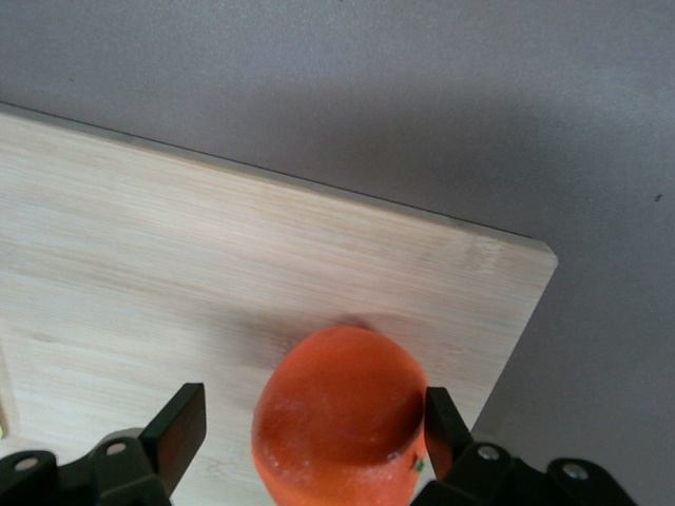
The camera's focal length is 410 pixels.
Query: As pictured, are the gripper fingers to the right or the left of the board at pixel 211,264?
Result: right
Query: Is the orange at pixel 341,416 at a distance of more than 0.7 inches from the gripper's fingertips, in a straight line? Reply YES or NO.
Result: YES
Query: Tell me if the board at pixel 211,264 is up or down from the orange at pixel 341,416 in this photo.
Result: up
